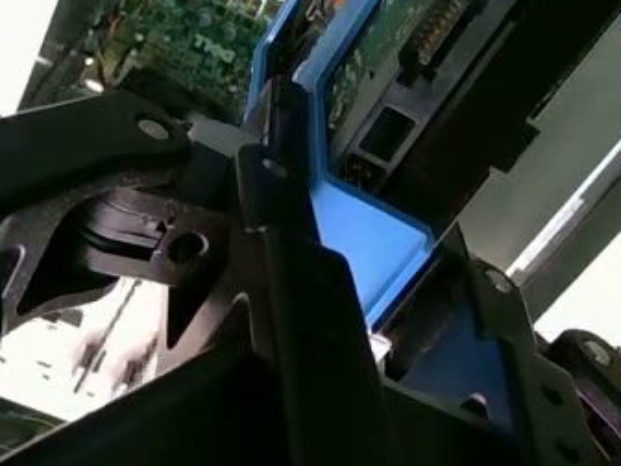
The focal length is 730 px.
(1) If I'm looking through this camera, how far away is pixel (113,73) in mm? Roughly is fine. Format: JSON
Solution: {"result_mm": 435}
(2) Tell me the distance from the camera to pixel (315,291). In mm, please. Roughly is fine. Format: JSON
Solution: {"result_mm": 91}
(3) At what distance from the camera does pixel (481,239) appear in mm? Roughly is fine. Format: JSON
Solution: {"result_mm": 403}
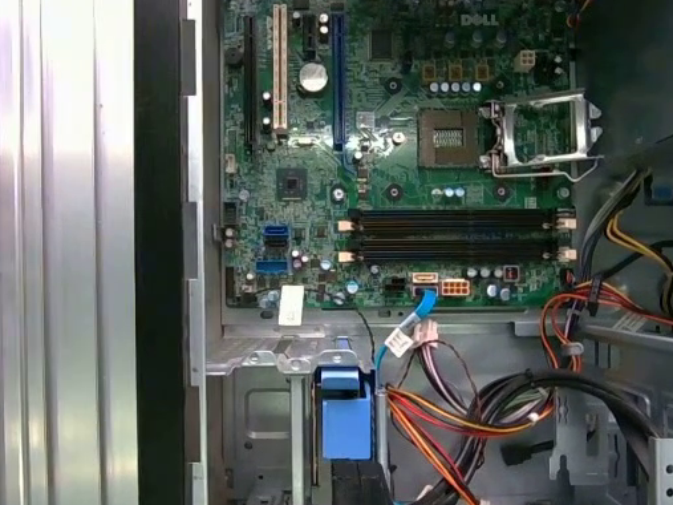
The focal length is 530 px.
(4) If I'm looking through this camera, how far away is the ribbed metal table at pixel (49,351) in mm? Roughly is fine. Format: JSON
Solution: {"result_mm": 380}
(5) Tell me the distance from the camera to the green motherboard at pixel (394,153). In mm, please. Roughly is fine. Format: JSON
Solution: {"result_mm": 372}
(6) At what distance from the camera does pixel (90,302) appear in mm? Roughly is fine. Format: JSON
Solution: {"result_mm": 383}
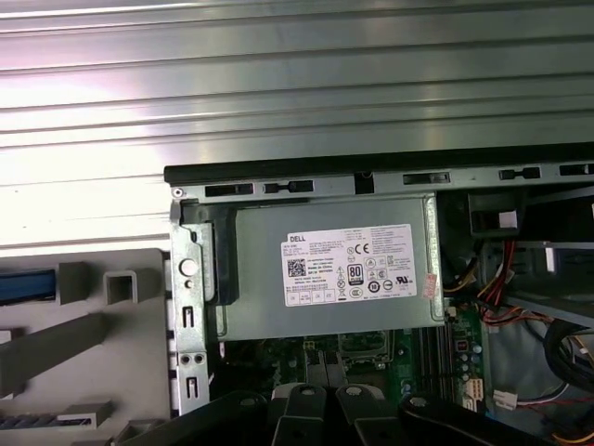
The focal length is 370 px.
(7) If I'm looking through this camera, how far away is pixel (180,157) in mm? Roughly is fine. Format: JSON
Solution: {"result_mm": 376}
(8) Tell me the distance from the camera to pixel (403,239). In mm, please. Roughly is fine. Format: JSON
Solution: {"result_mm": 216}
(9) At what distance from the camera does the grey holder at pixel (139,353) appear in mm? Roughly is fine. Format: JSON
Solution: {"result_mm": 363}
